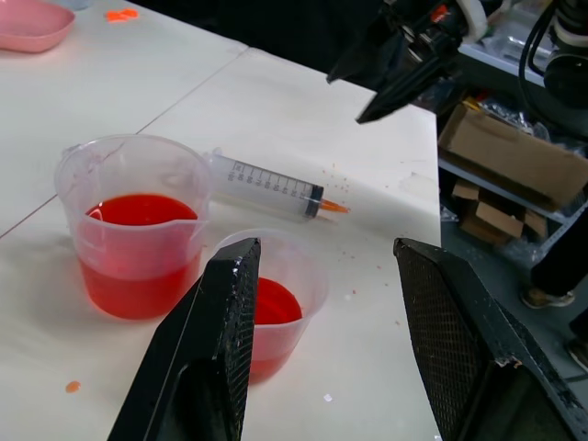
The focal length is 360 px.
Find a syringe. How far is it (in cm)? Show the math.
Location: (243, 181)
Edge pixels: (269, 206), (280, 174)
Size in the image = sqrt((280 - 269)^2 + (206 - 174)^2) = 34 px
Physical size: about 3.6 cm
Distance from the camera = focal length * physical size / size in the image = 360 * 3.6 / 34 = 38.1 cm
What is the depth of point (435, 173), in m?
0.544
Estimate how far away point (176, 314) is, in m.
0.068
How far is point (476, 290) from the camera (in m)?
0.069
